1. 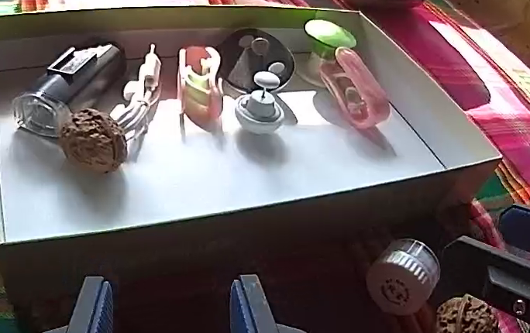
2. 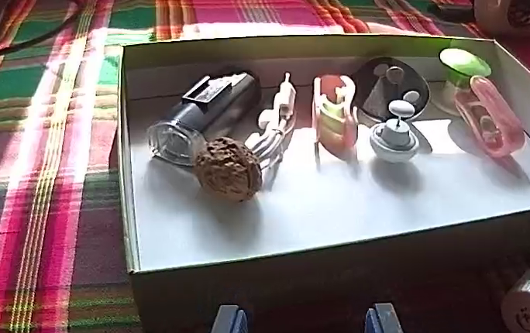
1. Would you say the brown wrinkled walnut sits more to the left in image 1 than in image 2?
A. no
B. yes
B. yes
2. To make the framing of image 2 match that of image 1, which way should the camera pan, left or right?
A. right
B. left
A. right
